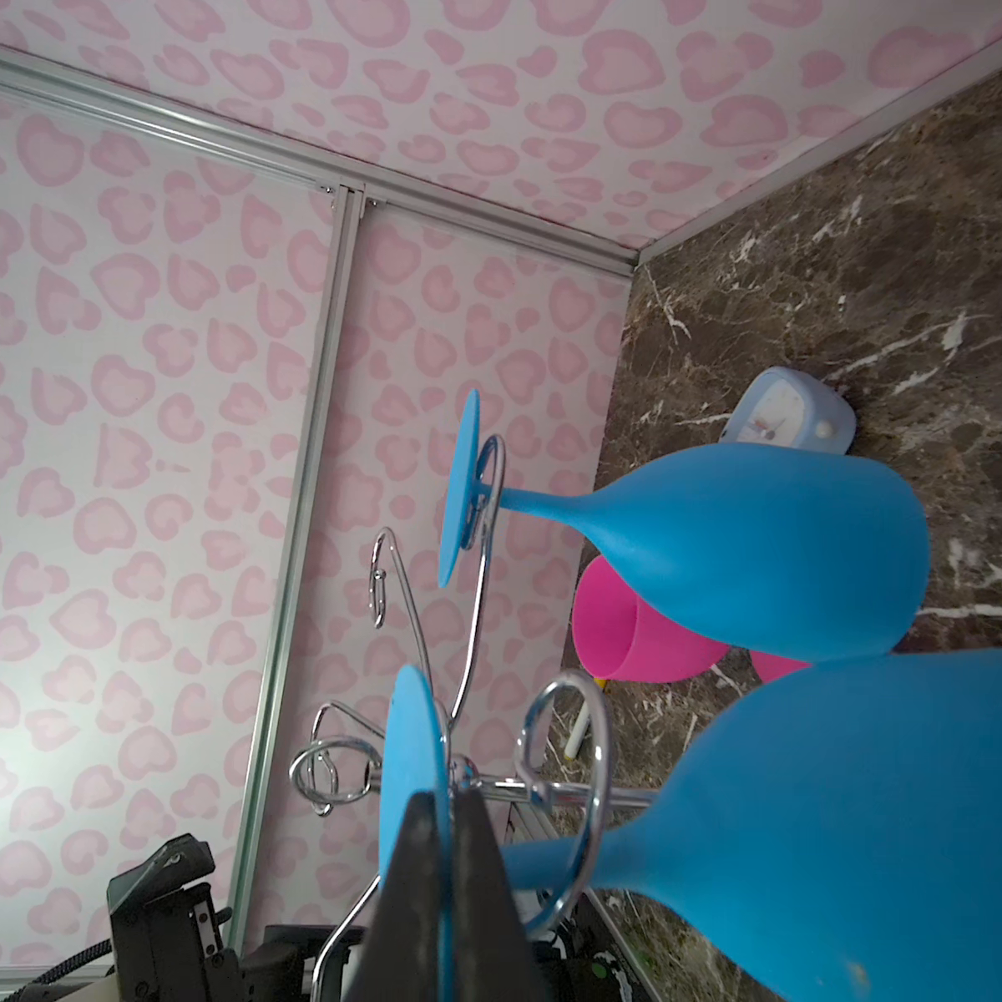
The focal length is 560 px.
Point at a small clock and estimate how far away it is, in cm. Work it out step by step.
Location: (792, 412)
Edge pixels: (738, 403), (854, 414)
Span in pixels = √((854 − 738)² + (414 − 403)²) = 117 px
Physical span ≈ 8.7 cm
Depth = focal length × physical span / span in pixels = 560 × 8.7 / 117 = 41.6 cm
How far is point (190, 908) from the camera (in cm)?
40.4
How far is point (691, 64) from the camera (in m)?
0.450
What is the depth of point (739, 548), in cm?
20.5
